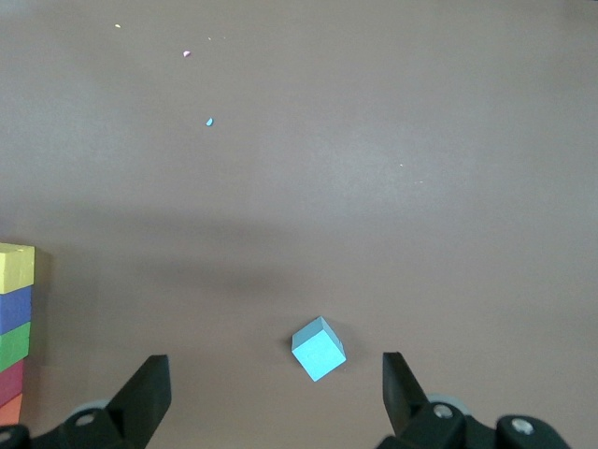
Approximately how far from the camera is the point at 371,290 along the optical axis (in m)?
0.580

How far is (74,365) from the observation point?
59.8 cm

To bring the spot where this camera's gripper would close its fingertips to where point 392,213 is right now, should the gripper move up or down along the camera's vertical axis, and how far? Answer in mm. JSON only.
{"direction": "up", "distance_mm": 79}

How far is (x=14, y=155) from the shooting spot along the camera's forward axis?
56.7 cm

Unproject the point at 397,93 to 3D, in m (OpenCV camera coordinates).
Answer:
(0.148, -0.204, 0.552)

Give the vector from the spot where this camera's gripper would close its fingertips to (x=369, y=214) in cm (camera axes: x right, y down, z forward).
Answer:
(11.8, -7.8, 40.6)

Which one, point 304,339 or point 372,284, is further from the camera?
point 372,284

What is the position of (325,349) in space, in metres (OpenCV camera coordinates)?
(0.036, 0.180, 0.527)

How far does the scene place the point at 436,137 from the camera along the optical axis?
55.8cm

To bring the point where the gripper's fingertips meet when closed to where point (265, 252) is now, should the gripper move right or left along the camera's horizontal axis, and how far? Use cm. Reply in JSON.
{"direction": "left", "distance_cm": 4.6}

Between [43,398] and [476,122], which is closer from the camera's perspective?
[476,122]

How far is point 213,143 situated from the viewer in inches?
22.14

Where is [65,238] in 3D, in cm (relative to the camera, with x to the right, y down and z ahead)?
(-38.0, 2.1, 57.9)

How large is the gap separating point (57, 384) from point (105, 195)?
0.330 meters

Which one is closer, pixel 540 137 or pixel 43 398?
pixel 540 137

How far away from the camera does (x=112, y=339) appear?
0.593 metres

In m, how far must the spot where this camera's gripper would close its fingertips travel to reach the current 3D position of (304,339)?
0.393

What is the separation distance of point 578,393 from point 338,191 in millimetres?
517

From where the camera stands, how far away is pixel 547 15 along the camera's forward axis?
540 mm

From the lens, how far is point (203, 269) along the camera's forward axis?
58.0cm

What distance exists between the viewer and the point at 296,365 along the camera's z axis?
1.944ft

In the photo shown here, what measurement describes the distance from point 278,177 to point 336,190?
0.304 feet

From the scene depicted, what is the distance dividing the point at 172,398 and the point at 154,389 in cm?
54.4

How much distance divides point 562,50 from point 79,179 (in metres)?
0.772

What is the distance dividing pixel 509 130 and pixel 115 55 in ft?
2.033
